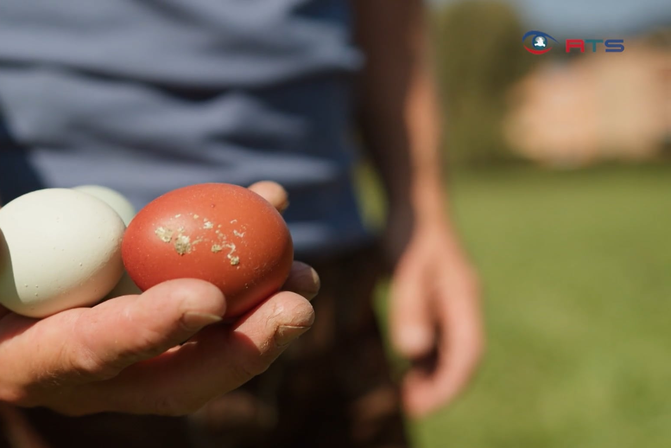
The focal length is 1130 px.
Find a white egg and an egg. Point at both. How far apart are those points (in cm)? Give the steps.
White egg: pixel (54, 253), depth ≈ 37.6 cm
Egg: pixel (211, 244), depth ≈ 36.5 cm
Offset across the image ≈ 5.3 cm
Depth offset = 37.6 − 36.5 = 1.1 cm
Total distance = √(offset across the image² + depth offset²) = √(5.3² + 1.1²) = 5.4 cm
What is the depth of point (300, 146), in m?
0.514
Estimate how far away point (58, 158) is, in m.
0.455
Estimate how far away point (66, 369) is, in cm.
34.8
